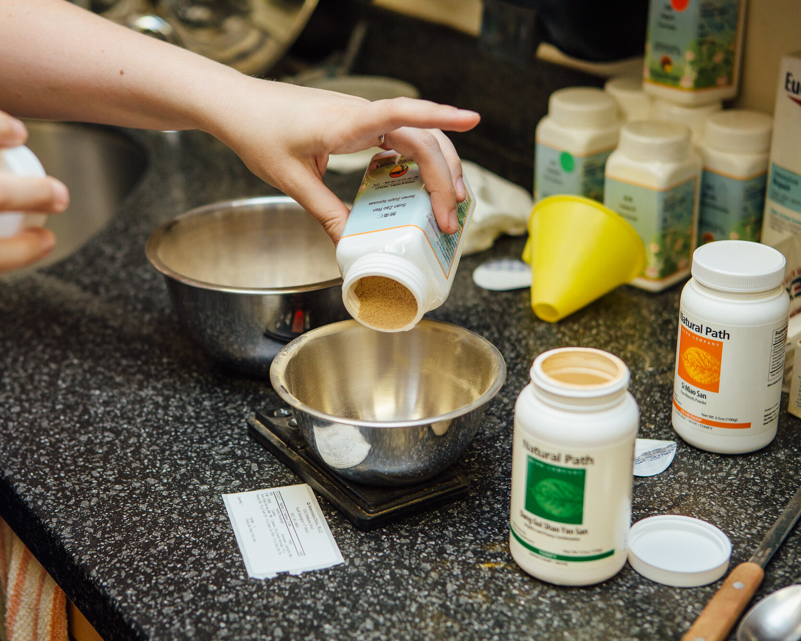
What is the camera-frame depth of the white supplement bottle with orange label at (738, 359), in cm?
68.3
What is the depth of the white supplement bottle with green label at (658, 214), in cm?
97.2
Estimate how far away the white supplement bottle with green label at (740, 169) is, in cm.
96.1
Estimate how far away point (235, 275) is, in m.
0.940
